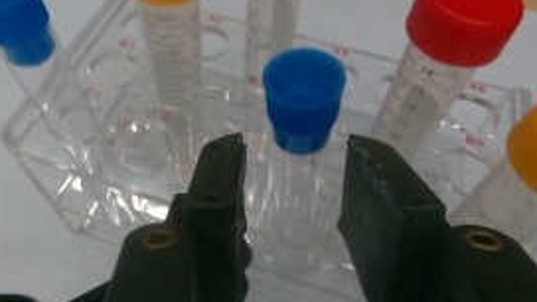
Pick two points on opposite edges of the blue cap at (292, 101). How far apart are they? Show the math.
True size ~ 1.1 cm
Edges: (267, 101), (340, 101)
Apparent size = 340 - 267 = 73 px
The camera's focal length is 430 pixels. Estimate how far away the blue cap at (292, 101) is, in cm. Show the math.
Distance = focal length * true size / apparent size = 430 * 1.1 / 73 = 6.5 cm
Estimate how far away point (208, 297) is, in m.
0.077
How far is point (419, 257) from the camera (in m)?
0.072
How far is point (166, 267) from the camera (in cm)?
6.3
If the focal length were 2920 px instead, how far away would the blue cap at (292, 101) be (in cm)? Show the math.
Distance = focal length * true size / apparent size = 2920 * 1.1 / 73 = 44.0 cm
